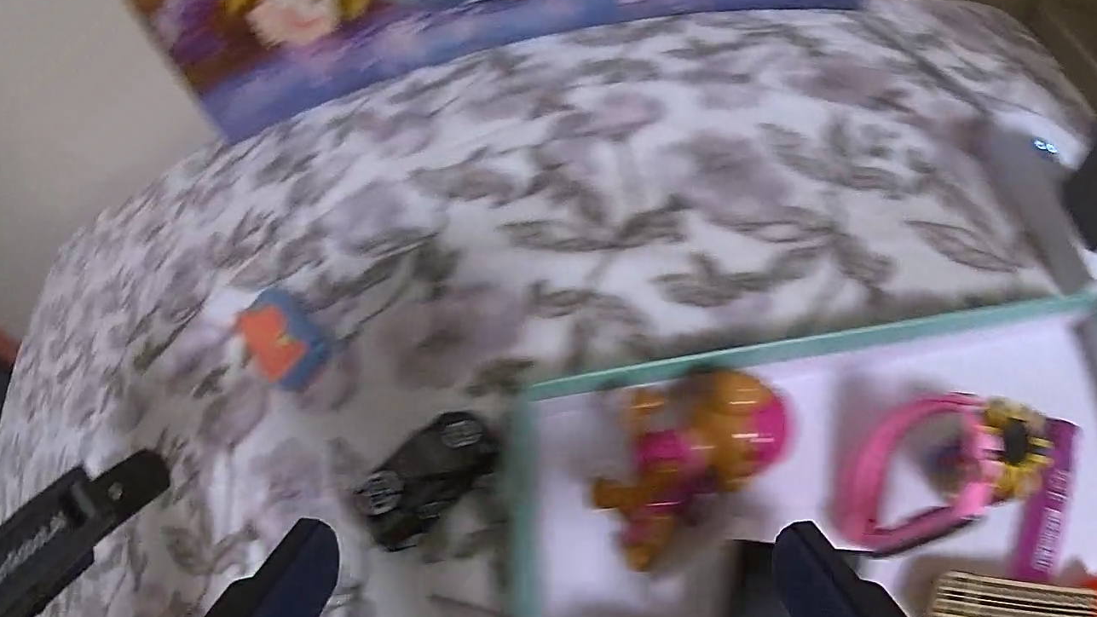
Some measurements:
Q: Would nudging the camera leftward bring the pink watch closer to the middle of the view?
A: no
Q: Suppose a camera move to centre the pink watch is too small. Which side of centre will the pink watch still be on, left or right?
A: right
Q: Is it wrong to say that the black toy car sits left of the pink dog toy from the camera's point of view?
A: no
